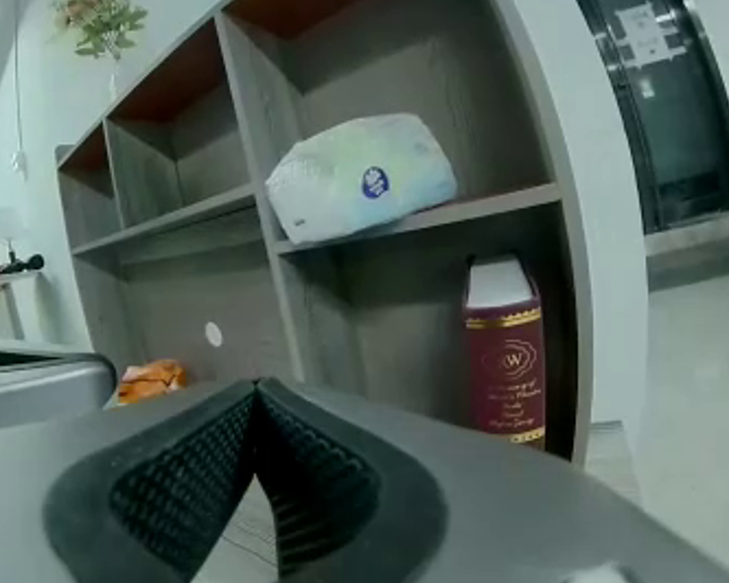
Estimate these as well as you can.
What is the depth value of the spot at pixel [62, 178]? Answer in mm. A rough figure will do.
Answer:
526 mm
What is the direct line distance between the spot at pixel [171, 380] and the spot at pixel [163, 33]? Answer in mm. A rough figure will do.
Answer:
668 mm
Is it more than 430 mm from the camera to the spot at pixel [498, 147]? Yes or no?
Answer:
No
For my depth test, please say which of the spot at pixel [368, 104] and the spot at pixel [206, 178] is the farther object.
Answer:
The spot at pixel [206, 178]
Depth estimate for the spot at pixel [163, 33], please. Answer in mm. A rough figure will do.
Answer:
423 mm
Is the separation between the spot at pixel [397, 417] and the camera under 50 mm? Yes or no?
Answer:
No
